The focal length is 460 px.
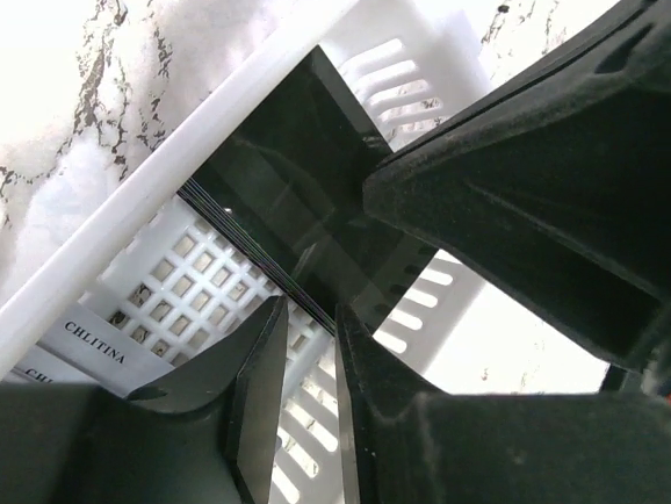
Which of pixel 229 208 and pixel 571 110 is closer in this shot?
pixel 571 110

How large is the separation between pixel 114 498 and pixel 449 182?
8.9cm

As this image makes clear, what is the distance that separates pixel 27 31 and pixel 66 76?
1.2cm

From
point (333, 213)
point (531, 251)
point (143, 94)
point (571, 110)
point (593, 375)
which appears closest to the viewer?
point (571, 110)

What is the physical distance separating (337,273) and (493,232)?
2.49 inches

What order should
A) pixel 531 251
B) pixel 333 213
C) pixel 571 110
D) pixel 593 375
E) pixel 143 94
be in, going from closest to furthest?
pixel 571 110 → pixel 531 251 → pixel 143 94 → pixel 333 213 → pixel 593 375

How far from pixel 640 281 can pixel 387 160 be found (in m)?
0.072

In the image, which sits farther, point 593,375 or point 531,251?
point 593,375

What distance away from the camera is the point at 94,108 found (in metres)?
0.119

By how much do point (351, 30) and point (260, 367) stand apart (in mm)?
105

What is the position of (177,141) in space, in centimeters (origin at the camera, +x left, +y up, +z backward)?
(3.2, 2.3, -9.2)

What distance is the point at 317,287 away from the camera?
0.501 ft

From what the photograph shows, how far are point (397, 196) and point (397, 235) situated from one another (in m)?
0.046

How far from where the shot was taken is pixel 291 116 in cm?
13.4

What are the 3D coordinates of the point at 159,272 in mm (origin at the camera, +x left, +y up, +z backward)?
(51, -6, -131)

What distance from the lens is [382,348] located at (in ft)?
0.325

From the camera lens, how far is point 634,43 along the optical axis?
70 mm

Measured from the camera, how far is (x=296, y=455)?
15.8cm

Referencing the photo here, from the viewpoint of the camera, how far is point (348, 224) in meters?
0.153

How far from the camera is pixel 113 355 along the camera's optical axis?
0.120 m

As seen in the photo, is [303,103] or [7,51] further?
[303,103]

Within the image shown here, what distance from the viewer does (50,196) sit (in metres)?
0.117

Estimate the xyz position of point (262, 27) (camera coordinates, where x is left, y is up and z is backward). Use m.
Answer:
(0.022, 0.069, -0.139)
